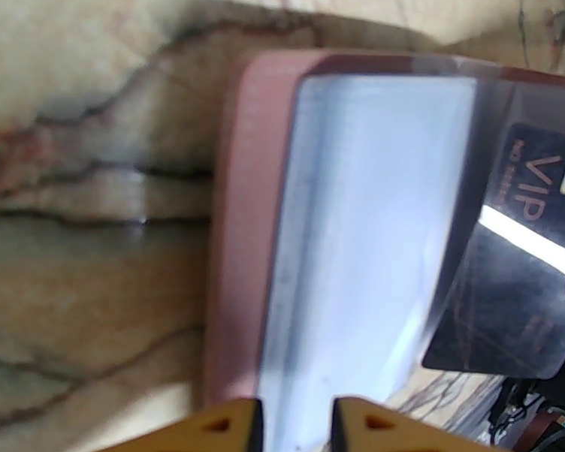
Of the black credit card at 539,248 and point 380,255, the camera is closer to point 380,255.
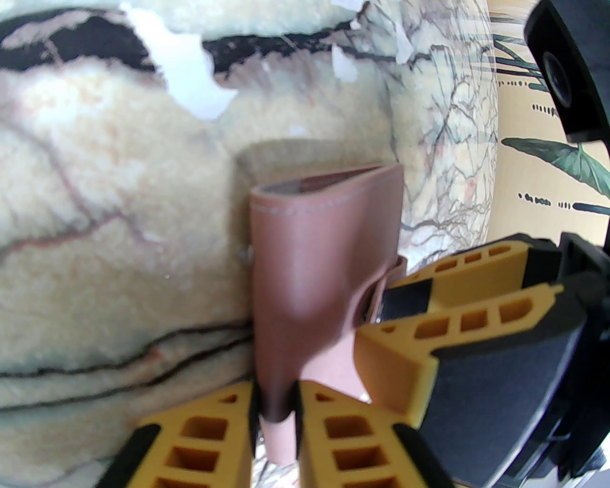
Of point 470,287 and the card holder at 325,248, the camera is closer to the card holder at 325,248.
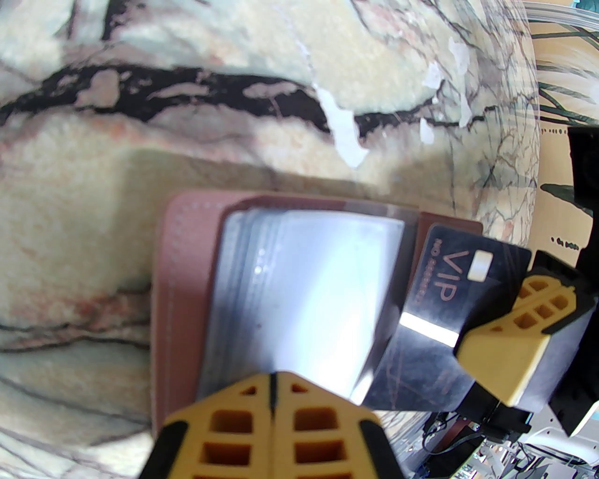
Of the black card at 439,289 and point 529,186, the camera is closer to the black card at 439,289.
